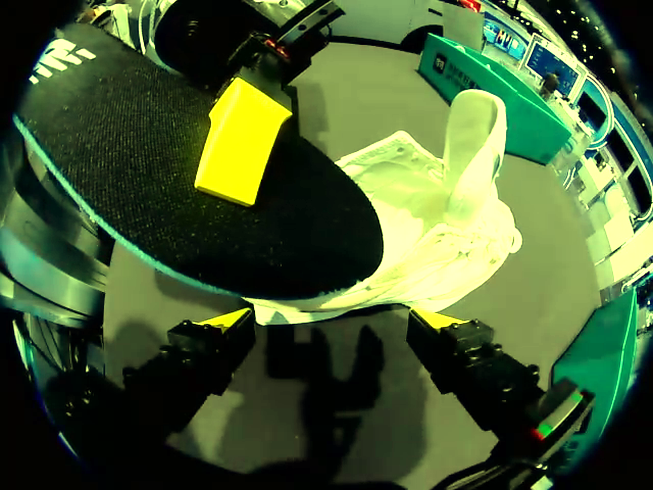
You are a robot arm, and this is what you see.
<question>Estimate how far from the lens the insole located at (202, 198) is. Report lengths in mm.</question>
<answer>Its depth is about 56 millimetres.</answer>
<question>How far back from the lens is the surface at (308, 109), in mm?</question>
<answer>It's 314 millimetres away.</answer>
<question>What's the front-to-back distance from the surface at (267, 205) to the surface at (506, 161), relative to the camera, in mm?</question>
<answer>236 millimetres behind.</answer>
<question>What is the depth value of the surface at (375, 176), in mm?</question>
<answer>I'd estimate 146 millimetres.</answer>
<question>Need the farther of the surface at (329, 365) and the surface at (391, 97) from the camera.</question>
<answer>I'd go with the surface at (391, 97).</answer>
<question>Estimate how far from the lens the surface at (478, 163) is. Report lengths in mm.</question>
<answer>Around 70 millimetres.</answer>
